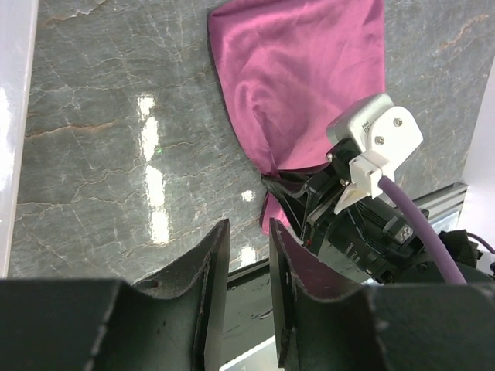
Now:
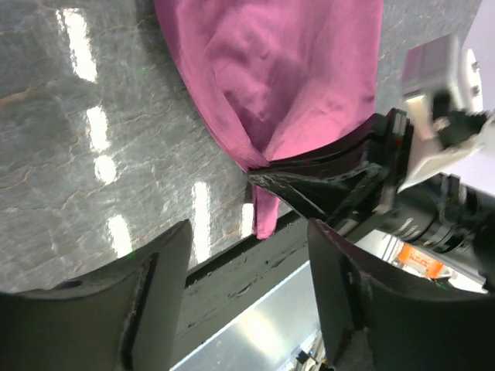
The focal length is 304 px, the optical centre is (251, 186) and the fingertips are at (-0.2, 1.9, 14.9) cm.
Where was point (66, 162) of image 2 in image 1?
[130, 170]
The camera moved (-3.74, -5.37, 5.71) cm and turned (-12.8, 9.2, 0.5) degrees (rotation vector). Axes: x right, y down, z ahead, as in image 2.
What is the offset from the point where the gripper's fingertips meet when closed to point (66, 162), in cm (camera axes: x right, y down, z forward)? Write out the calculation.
Same point in image 1: (130, 170)
Lens distortion: small
Corrected for the turn = (130, 170) rotated by (12.8, -9.2, -0.5) degrees = (62, 97)
Shift in y = 97 - 162 = -65 px
Pixels from centre = 97 - 186 = -89 px
Depth = (focal length * move down - pixels from centre * move ahead) / shift = (304 * (-5.37) - (-89) * 5.71) / (-65) = (-1632.48 - (-508.19)) / (-65) = -1124.29 / (-65) = 17.3 cm
Right of the camera = (x - centre x) * depth / focal length = (66 - 251) * 17.3 / 304 = -10.5 cm
Down from the camera = (y - centre y) * depth / focal length = (162 - 186) * 17.3 / 304 = -1.4 cm
From the fingertips = (right, down, depth) - fingertips = (-10.5, -1.4, 17.3) - (-0.2, 1.9, 14.9) = (-10.3, -3.3, 2.4) cm
Would closing now pinch that exact spot? no
